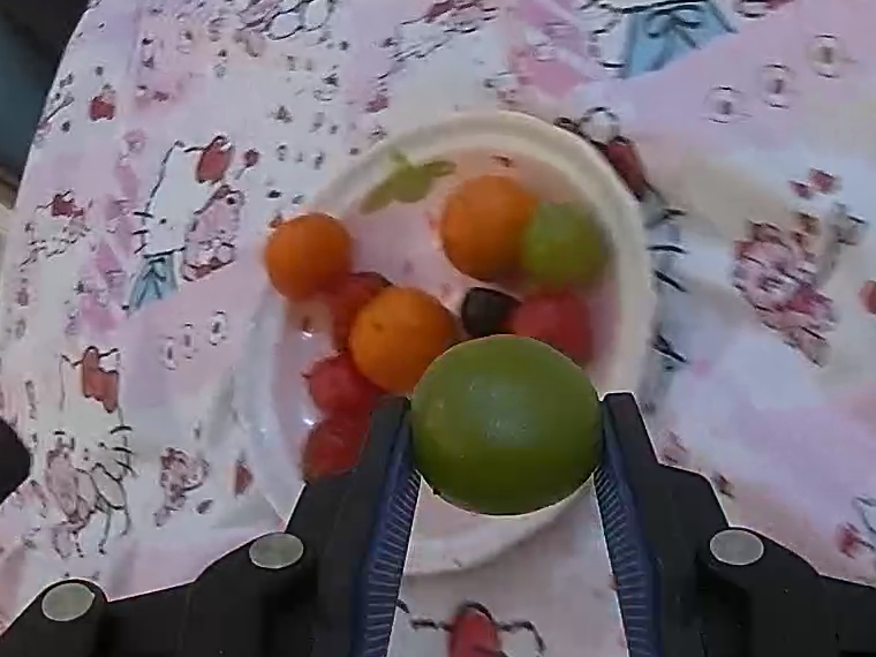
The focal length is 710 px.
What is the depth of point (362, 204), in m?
0.343
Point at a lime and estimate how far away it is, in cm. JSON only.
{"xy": [507, 439], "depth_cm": 10.5}
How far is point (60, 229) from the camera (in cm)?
46.1
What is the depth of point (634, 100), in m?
0.277
